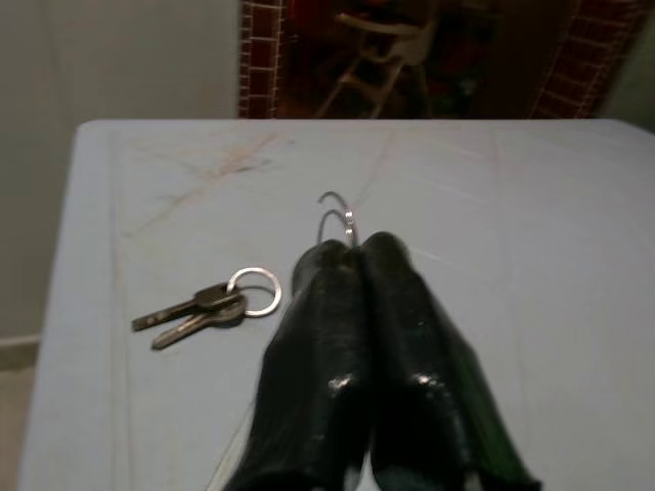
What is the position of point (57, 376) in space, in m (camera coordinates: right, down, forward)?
(-0.107, 0.055, 0.165)

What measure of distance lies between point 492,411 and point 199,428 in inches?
5.03

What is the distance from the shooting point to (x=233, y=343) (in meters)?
0.19

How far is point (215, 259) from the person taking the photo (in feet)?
0.78

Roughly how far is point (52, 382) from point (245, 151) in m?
0.24

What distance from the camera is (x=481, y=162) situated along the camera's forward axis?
16.99 inches

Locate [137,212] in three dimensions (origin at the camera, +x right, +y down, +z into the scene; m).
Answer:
(-0.122, -0.017, 0.267)

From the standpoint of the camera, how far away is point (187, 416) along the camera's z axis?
0.519 ft

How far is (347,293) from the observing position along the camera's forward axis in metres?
0.07

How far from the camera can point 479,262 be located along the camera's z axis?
0.28 meters

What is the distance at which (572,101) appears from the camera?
106.8cm

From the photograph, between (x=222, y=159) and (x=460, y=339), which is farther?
(x=222, y=159)

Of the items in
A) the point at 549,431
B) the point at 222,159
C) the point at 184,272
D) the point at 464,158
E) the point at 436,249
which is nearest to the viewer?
the point at 549,431

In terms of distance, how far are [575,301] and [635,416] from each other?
8.0 centimetres

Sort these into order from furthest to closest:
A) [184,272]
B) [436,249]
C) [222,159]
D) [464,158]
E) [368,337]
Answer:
[464,158] > [222,159] > [436,249] > [184,272] > [368,337]

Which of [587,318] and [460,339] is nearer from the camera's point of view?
[460,339]

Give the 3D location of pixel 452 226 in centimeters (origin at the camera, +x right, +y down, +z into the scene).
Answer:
(9.5, -0.9, 31.1)

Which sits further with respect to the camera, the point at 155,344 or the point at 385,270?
the point at 155,344

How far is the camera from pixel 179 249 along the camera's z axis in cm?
24.0

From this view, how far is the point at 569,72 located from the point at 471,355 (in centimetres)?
125.6

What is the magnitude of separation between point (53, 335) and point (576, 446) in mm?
229

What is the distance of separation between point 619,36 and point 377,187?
980mm

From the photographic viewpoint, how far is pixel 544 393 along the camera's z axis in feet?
0.64
